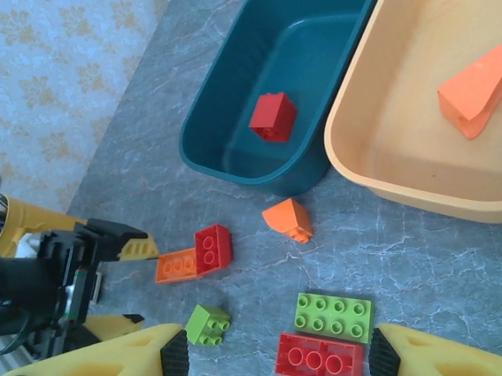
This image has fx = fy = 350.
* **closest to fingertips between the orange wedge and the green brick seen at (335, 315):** The green brick.
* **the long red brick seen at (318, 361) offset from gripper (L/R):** Right by 0.03m.
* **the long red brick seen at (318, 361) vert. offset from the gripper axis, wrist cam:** Down by 0.15m.
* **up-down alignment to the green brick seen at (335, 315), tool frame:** Down by 0.12m.
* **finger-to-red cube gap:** 0.29m.
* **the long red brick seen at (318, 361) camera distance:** 0.26m.
